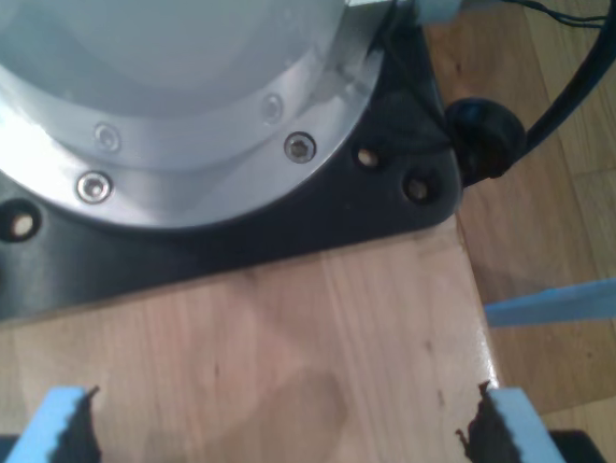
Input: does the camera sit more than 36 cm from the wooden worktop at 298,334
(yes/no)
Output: No.
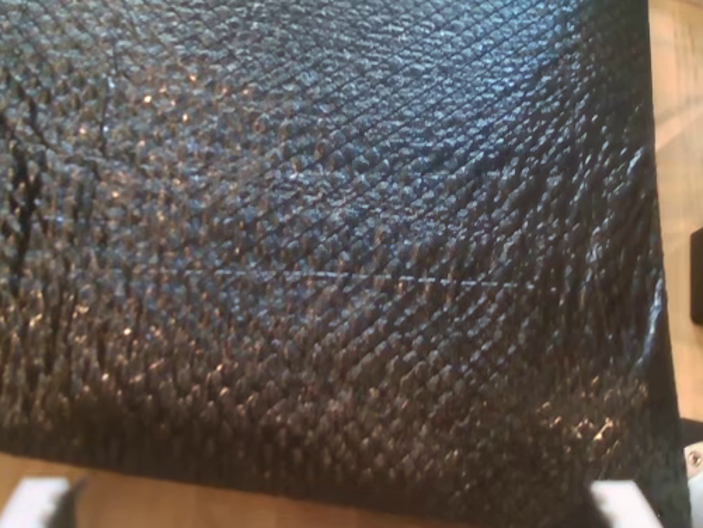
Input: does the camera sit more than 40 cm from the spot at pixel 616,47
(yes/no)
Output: Yes.
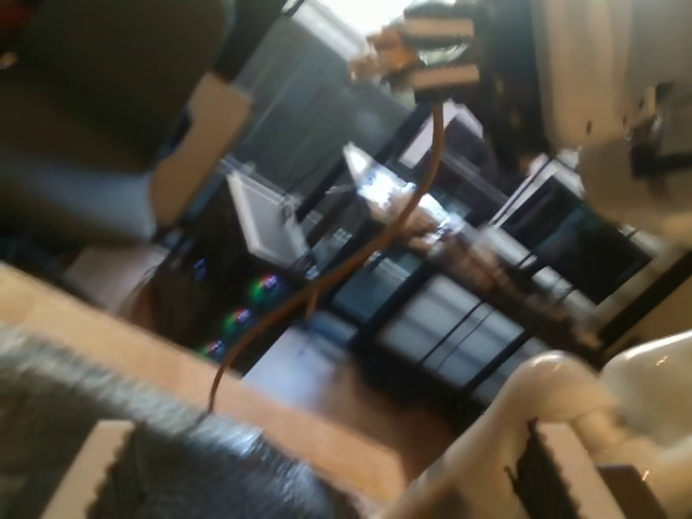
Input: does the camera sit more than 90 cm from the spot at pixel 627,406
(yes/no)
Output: No.
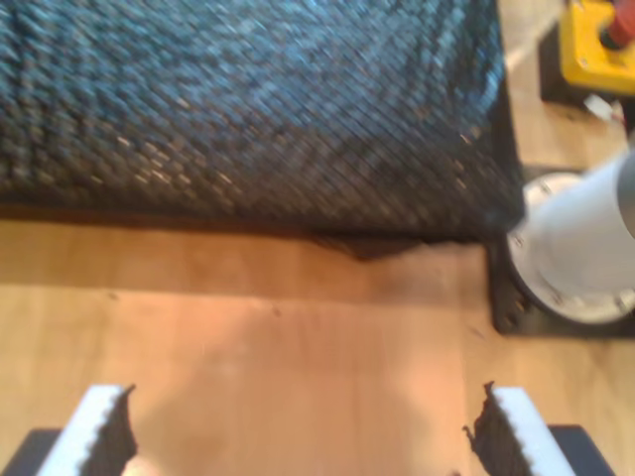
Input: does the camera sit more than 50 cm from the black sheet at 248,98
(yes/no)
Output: No.
